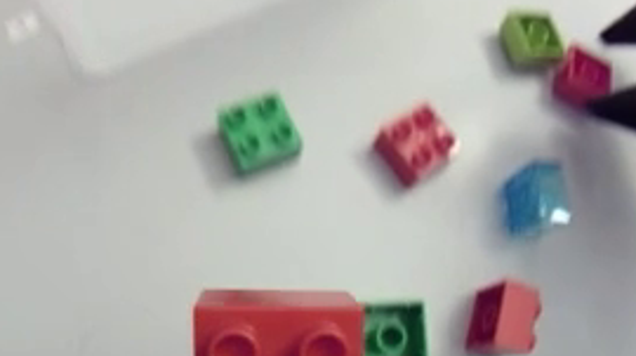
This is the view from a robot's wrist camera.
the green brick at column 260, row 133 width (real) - 3.3 centimeters
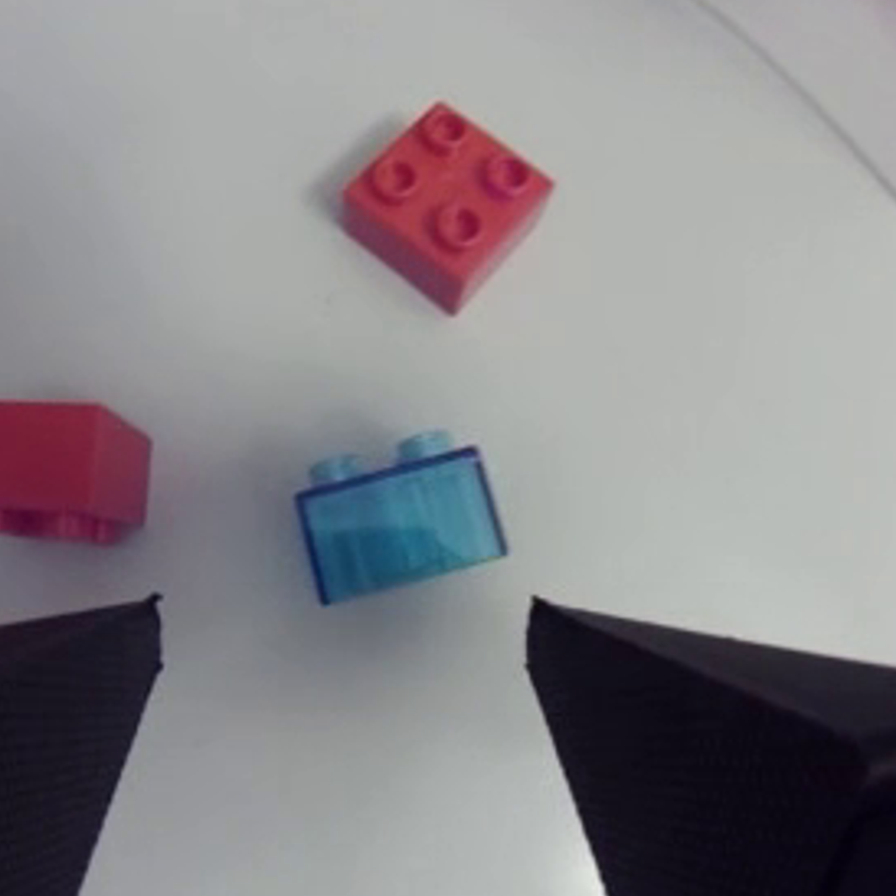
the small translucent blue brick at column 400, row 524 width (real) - 1.9 centimeters
